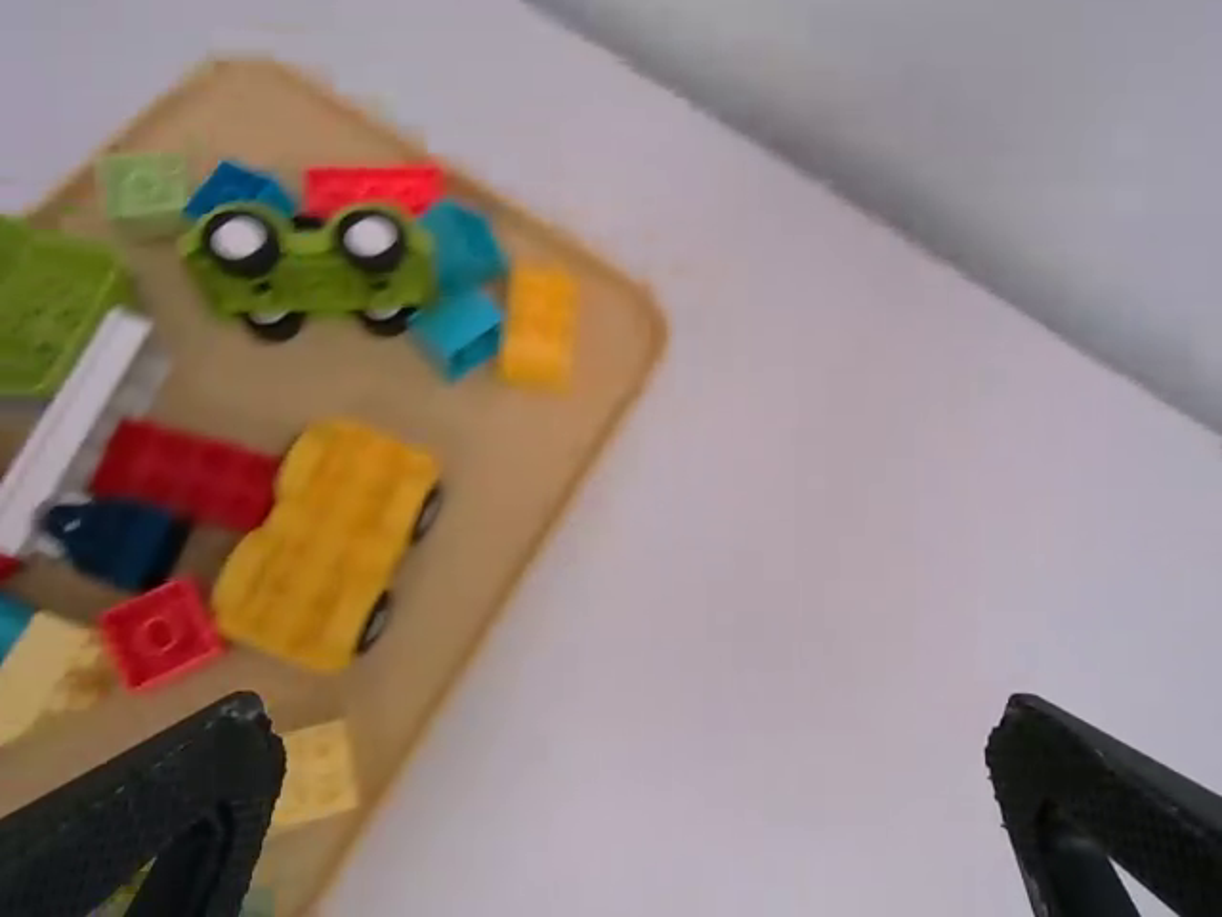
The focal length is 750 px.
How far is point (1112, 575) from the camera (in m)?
0.390
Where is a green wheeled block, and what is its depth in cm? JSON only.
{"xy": [306, 272], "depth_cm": 29.8}
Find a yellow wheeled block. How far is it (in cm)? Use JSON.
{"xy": [325, 545], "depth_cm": 29.0}
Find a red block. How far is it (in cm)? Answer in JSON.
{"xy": [186, 472], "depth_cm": 28.8}
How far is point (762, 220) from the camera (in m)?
0.413
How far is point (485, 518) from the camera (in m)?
0.327
